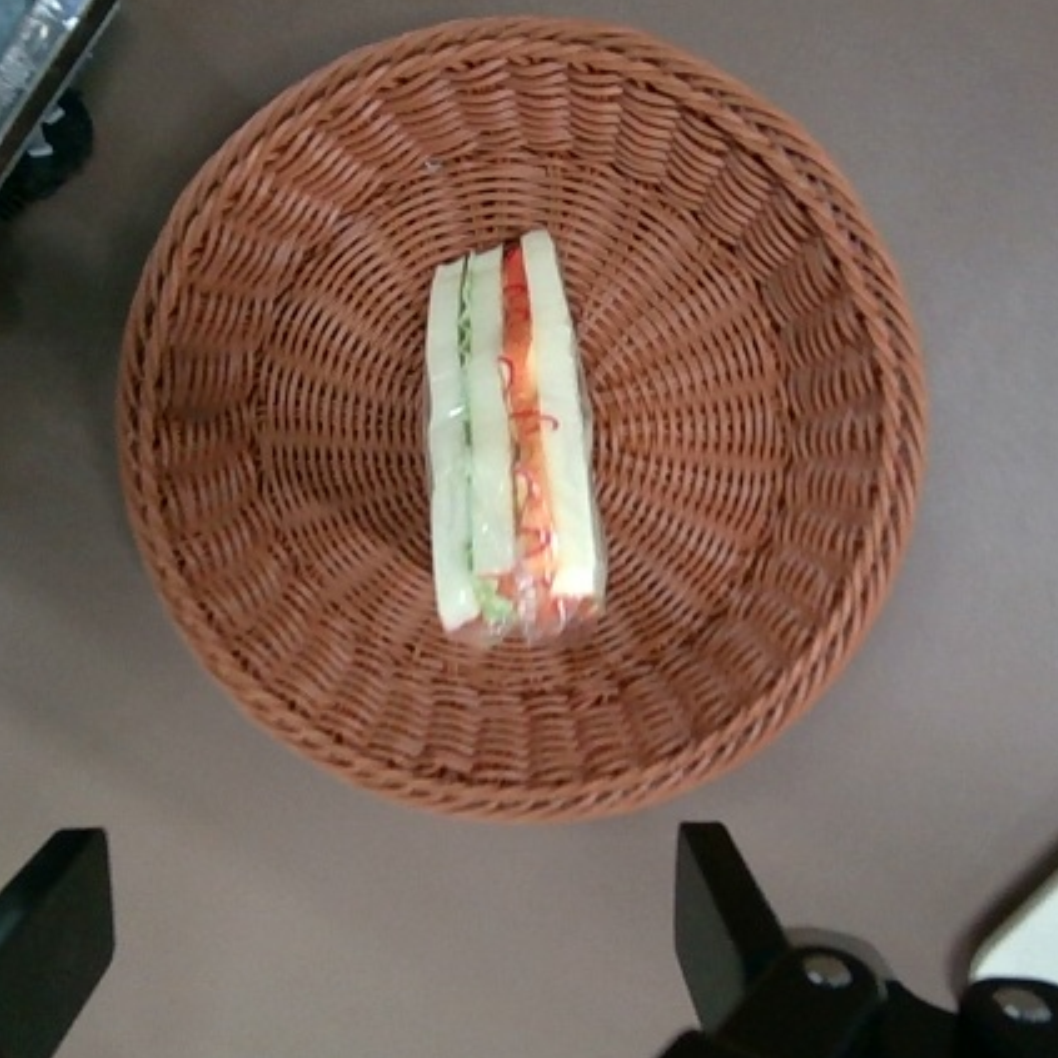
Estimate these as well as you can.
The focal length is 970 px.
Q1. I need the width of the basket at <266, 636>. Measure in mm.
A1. 291 mm.

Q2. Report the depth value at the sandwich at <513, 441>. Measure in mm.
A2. 310 mm.

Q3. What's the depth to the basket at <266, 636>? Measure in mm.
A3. 393 mm.

